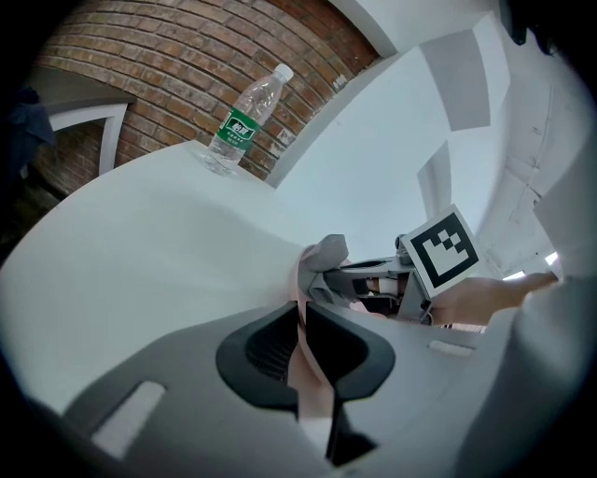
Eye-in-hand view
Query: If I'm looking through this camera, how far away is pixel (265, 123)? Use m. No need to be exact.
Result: 0.43
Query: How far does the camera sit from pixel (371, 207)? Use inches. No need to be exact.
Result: 22
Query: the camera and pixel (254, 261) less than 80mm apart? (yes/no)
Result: no
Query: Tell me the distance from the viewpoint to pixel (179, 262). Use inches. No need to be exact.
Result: 4
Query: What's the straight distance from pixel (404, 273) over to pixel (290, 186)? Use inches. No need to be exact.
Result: 15
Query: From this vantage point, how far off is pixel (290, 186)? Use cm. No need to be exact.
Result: 41
